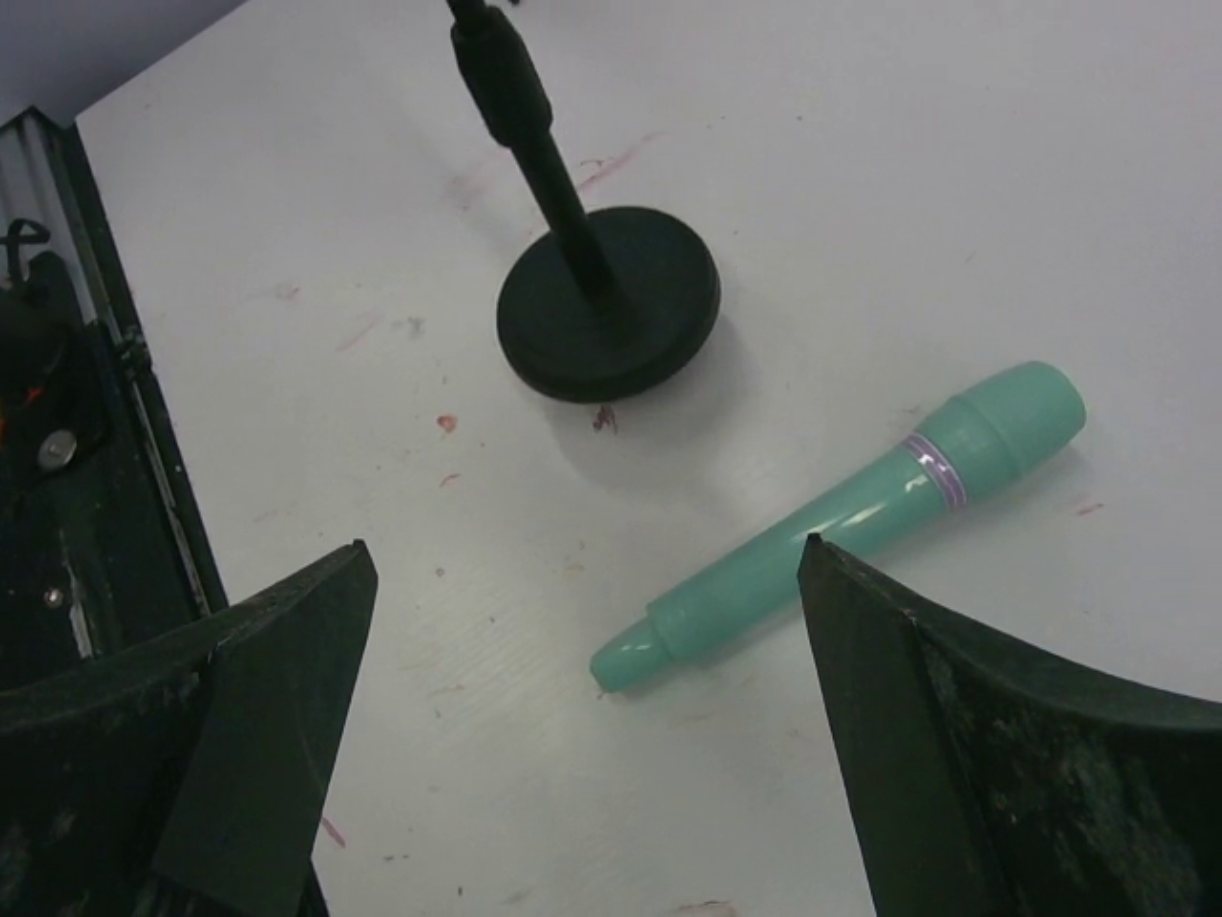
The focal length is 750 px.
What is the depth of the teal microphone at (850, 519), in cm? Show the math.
Actual span ≈ 23.5 cm
Opposite edges: (593, 674), (1072, 386)
Span in the image = sqrt((1072 - 593)^2 + (674 - 386)^2) = 559 px
Depth = focal length * actual span / span in the image = 750 * 23.5 / 559 = 31.5 cm
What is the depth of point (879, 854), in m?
0.107
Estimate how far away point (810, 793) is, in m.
0.311
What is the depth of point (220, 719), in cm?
9.1
